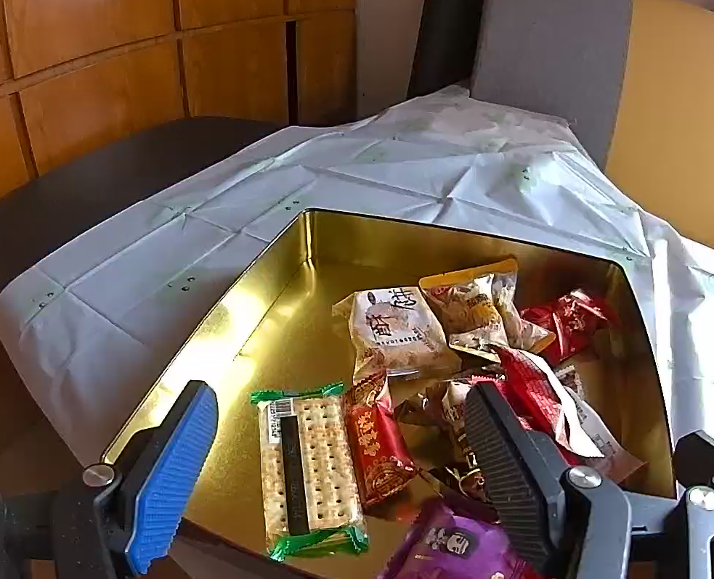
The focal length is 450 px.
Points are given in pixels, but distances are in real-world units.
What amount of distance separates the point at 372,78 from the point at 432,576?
4.981 ft

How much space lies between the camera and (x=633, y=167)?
0.86 meters

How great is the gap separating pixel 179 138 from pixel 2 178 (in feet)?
1.07

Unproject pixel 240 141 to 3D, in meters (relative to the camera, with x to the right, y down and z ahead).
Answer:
(-0.184, -0.235, 0.667)

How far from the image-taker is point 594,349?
305 mm

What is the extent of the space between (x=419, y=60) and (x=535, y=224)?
87.4 cm

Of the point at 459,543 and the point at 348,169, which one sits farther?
the point at 348,169

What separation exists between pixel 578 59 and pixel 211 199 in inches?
34.46

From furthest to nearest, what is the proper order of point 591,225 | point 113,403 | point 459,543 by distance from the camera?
point 591,225
point 113,403
point 459,543

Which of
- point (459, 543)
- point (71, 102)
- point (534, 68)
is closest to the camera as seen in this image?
point (459, 543)

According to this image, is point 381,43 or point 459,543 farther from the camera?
point 381,43

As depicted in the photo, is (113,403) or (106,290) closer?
(113,403)

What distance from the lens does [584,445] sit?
20.1 cm

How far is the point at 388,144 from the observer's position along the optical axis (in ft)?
2.07

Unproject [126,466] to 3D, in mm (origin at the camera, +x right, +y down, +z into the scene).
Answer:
(-47, 38, 79)

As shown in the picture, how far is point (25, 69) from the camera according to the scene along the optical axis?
20.26 inches

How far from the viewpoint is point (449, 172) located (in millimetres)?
539

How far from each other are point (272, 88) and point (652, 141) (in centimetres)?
96.6

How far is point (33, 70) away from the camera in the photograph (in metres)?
0.53

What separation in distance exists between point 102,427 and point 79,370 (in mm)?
61

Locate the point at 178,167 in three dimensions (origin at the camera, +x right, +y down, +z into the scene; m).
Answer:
(-0.255, -0.173, 0.586)

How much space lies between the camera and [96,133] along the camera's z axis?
27.57 inches

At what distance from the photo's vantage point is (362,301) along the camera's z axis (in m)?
0.31
